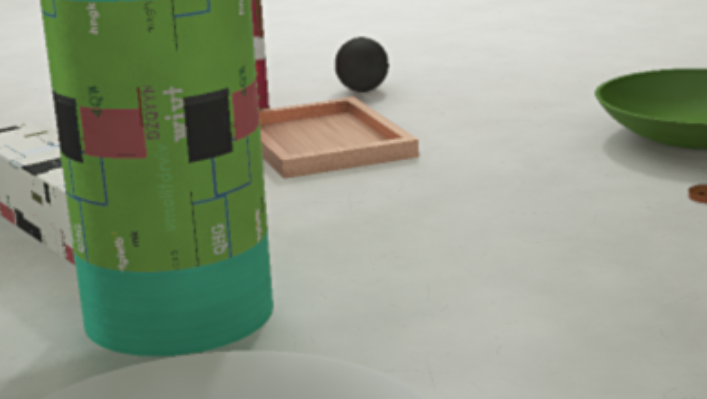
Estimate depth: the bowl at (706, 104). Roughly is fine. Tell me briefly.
Looks like 83 cm.
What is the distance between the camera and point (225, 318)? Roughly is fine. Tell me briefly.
53 cm, roughly.
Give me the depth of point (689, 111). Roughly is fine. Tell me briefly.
Maybe 83 cm.
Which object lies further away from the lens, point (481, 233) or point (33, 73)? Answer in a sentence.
I'd go with point (33, 73).
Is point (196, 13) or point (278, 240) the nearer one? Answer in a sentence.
Pretty sure it's point (196, 13).
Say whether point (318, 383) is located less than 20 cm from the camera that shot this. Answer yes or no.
no
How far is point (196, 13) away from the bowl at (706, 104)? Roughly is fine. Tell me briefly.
Just about 46 cm.
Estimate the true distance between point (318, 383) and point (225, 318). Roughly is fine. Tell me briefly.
Around 8 cm.
